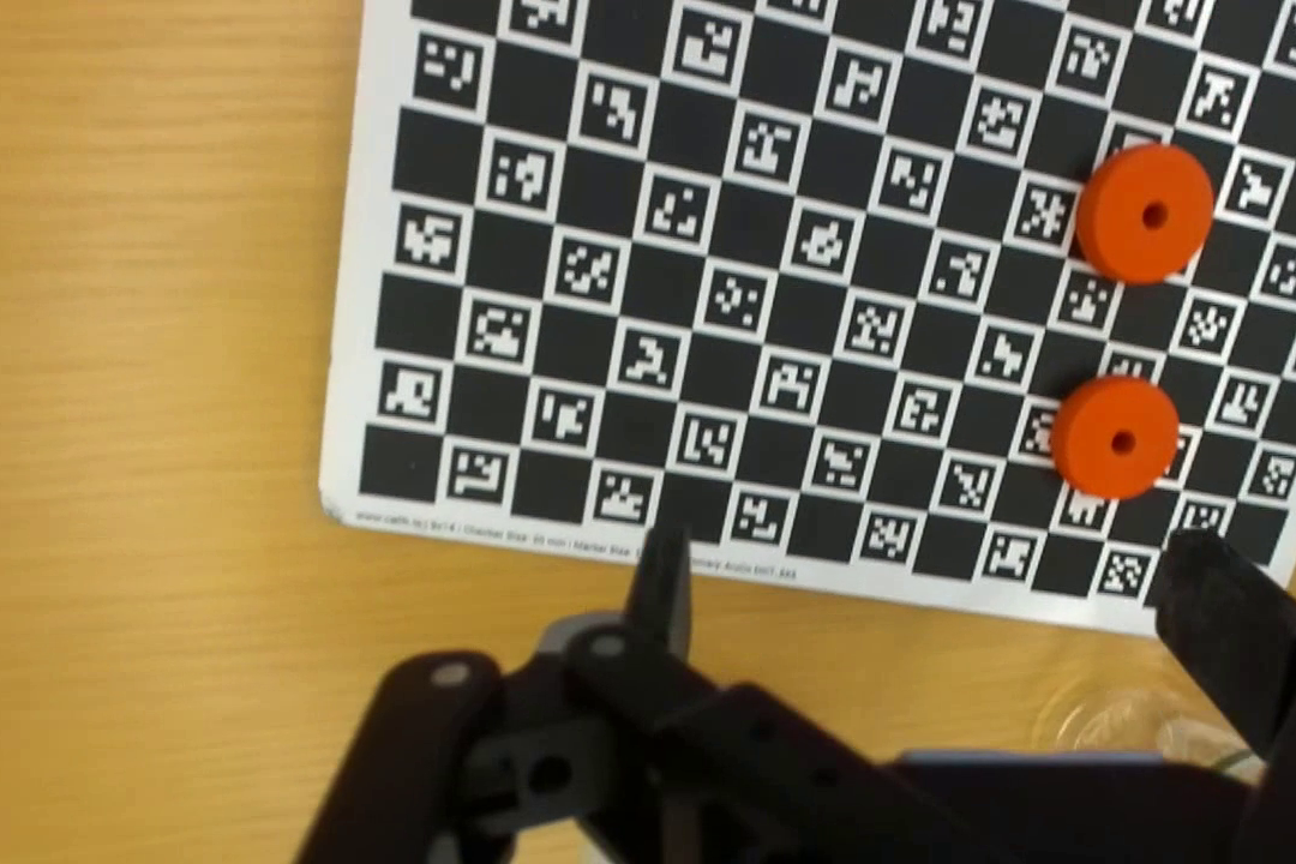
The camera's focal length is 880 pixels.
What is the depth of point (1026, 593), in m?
0.28
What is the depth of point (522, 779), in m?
0.11
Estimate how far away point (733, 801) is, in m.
0.09
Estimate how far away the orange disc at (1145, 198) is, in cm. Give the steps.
Actual span ≈ 3.6 cm
Edge pixels: (1145, 145), (1145, 282)
Apparent span = 282 - 145 = 137 px
Depth = focal length * actual span / apparent span = 880 * 3.6 / 137 = 23.1 cm
